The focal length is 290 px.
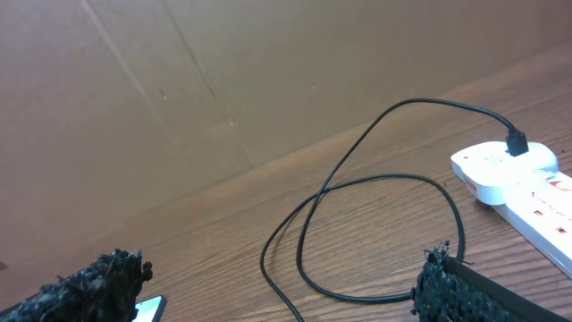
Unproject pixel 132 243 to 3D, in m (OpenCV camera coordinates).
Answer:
(-0.319, 0.178, 0.611)

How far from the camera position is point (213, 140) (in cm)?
64.5

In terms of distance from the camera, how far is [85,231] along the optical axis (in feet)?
2.539

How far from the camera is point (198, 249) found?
0.479 meters

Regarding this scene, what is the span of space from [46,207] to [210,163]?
470mm

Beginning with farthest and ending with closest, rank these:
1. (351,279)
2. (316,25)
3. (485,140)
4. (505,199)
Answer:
(316,25), (485,140), (351,279), (505,199)

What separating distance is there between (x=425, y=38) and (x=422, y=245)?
1.346ft

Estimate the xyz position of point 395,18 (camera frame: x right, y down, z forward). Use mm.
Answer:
(203, -256, 522)

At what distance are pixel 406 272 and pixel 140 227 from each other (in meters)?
0.593

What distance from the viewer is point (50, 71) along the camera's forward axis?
0.590 metres

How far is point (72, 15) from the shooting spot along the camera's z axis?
0.543 metres

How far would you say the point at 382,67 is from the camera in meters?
0.562

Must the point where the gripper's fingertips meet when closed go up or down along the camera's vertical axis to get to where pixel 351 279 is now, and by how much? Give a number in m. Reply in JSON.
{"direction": "down", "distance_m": 0.090}

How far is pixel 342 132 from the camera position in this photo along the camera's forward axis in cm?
61.1

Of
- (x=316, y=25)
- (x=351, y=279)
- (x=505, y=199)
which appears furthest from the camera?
(x=316, y=25)

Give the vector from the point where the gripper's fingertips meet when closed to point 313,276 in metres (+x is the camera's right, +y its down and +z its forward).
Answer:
(0.034, 0.098, 0.233)

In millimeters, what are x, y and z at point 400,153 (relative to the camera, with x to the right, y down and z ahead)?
(185, -10, 456)

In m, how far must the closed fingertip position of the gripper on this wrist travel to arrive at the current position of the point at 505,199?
0.263

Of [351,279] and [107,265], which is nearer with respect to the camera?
[107,265]

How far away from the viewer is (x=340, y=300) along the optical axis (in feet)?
0.947

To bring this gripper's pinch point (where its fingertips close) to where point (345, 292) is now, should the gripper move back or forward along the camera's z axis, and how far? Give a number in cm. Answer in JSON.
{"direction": "forward", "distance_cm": 19.8}

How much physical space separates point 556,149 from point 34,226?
1096 millimetres

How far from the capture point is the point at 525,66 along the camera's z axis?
506 mm

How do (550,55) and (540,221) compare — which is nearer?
(540,221)

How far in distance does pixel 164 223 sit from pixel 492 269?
1.910 ft

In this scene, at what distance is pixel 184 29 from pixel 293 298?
0.500 metres

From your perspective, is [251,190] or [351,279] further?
[251,190]
